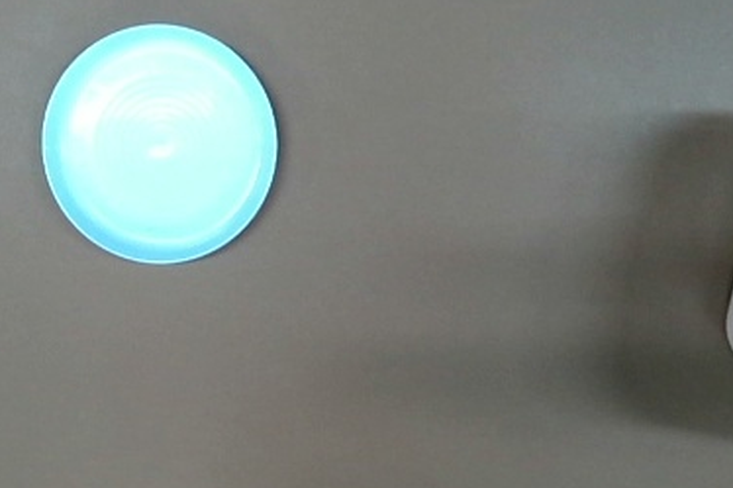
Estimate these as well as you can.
Would the light blue plate seen at column 159, row 140 go between two walls 0.1 metres apart?
No

What's the distance from my viewpoint to the light blue plate seen at column 159, row 140?
0.600 metres

